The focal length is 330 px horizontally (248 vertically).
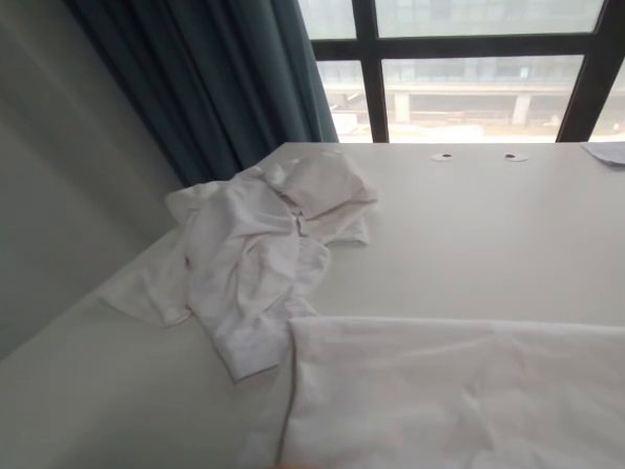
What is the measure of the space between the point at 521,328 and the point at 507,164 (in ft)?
2.136

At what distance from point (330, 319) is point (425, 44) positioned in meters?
1.355

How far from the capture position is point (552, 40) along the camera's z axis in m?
1.029

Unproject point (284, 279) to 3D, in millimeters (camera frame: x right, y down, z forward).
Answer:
(-36, 86, 491)

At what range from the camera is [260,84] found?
1.292 metres

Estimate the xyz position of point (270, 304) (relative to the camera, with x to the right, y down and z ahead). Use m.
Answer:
(-0.054, 0.126, 0.460)

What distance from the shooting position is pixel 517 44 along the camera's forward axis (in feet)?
3.571

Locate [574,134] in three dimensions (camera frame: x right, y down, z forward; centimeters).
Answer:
(100.1, -53.5, 112.5)

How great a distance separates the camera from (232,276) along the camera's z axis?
1.640 feet

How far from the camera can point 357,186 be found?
62.7cm

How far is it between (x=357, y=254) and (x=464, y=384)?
31.4cm

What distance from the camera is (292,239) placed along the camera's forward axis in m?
0.549

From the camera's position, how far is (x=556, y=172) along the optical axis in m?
0.690

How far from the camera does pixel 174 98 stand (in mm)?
1387

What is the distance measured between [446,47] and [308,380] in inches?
56.96

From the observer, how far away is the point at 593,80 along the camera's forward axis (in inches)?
39.09

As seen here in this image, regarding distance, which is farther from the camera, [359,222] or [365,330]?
[359,222]

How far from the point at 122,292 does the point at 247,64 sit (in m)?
1.086

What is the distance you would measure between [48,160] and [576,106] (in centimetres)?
190.9
